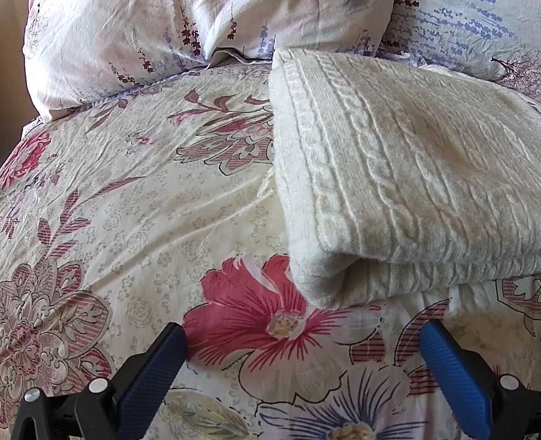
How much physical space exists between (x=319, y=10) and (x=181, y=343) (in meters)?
0.315

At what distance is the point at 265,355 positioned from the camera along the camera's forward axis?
10.1cm

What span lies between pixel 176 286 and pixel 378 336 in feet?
0.307

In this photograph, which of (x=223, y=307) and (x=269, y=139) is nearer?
(x=223, y=307)

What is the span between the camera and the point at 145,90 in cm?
29.6

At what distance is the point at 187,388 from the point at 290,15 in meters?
0.324

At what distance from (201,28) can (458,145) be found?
28.5 centimetres

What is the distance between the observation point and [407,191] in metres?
0.089

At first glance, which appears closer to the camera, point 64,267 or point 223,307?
point 223,307

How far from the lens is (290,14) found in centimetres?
23.8

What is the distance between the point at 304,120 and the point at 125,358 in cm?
13.4

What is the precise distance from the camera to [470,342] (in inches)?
3.56

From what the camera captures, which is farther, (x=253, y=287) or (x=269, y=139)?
(x=269, y=139)

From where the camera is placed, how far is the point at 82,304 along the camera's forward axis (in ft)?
0.400

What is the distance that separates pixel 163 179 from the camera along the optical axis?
0.176 metres

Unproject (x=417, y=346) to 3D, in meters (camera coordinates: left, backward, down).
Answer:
(-0.060, -0.095, 0.052)

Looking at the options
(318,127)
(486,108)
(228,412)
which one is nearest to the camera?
(228,412)

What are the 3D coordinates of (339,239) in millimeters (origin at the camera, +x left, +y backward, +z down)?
(-21, -82, 6)

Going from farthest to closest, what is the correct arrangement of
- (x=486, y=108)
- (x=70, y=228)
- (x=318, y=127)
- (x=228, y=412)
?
(x=70, y=228) > (x=486, y=108) > (x=318, y=127) > (x=228, y=412)

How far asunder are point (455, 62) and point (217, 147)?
0.335 m

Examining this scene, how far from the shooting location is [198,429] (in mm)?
83

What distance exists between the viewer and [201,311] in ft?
0.381

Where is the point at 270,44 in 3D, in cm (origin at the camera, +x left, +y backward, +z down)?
(0.6, -27.4, -20.1)
